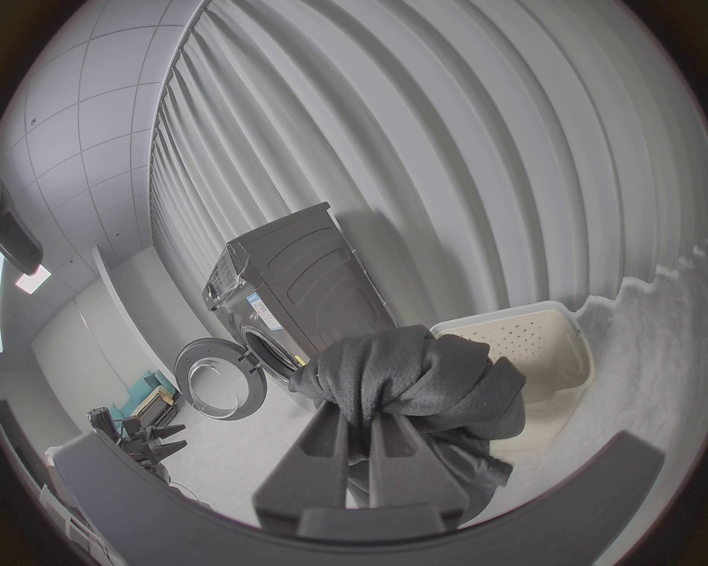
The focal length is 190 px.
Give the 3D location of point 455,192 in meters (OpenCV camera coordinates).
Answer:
(0.332, -0.296, 0.550)

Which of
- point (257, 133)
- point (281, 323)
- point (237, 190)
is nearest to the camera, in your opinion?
point (281, 323)

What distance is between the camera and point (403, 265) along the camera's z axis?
833 mm

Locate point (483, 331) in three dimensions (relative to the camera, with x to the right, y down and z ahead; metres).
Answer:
(0.365, 0.136, 0.467)

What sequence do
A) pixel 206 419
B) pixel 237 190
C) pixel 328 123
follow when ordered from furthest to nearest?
pixel 206 419 > pixel 237 190 > pixel 328 123

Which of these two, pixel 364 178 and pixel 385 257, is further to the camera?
pixel 385 257

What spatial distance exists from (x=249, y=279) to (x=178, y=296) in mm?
4603

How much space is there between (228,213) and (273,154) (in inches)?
23.71

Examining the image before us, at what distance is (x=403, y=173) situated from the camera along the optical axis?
66.1 cm

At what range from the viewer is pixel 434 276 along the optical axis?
0.762 m

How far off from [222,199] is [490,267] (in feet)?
5.196

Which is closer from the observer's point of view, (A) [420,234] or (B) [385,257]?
(A) [420,234]

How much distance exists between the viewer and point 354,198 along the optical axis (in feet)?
2.548

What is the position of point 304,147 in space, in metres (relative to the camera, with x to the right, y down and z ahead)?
(-0.212, -0.570, 0.691)

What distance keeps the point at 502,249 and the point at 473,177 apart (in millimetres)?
289

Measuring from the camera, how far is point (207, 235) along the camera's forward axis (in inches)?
55.31

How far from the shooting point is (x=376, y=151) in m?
0.622

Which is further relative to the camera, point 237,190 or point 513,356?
point 237,190

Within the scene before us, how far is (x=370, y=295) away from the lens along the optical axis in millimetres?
719

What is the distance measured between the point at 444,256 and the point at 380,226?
302mm

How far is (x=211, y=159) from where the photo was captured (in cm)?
93.2

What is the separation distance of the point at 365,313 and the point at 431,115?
28.33 inches

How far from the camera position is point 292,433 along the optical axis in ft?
2.749
